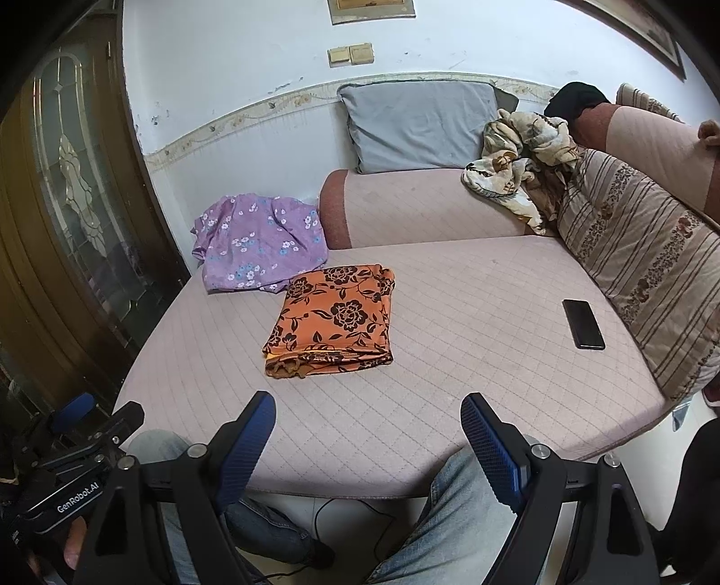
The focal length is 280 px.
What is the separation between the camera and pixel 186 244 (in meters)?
1.148

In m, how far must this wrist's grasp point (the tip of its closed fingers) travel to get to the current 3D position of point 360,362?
0.367

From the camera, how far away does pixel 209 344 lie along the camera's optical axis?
0.617 m

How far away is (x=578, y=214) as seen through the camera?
1.951ft

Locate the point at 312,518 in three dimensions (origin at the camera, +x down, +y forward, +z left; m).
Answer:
(0.568, 0.601, 0.145)

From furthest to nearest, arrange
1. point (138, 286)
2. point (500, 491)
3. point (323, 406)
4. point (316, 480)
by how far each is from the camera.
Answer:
point (138, 286) > point (323, 406) > point (316, 480) > point (500, 491)

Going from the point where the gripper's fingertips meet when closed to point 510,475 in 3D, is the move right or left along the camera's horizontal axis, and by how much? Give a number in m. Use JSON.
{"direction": "right", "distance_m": 0.042}

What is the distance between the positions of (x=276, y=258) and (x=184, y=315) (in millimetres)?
358

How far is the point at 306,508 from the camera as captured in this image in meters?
0.625

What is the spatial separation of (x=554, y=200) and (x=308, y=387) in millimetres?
907

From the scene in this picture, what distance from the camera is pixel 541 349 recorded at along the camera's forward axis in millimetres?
447

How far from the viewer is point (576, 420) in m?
0.323

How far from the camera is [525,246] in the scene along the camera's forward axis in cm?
72.8

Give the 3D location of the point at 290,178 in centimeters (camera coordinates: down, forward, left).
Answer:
(-54.5, 100.4, 30.3)

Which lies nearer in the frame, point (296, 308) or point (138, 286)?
point (296, 308)

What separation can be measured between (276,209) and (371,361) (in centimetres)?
66.7

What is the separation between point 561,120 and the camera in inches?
20.96

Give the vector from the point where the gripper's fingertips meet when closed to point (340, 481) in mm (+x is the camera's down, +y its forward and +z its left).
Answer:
(204, 213, 35)

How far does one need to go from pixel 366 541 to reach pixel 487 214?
3.341 feet

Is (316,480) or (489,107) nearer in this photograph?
(316,480)

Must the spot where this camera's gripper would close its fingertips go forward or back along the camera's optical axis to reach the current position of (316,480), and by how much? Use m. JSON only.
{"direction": "forward", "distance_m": 0.217}

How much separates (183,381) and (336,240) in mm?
619

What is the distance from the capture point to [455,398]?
16.41 inches

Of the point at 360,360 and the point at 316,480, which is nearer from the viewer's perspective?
the point at 316,480

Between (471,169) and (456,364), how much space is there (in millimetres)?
659

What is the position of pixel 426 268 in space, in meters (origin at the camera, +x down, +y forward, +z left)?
(-0.118, 0.717, -0.164)

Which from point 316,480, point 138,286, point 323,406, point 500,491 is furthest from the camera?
point 138,286
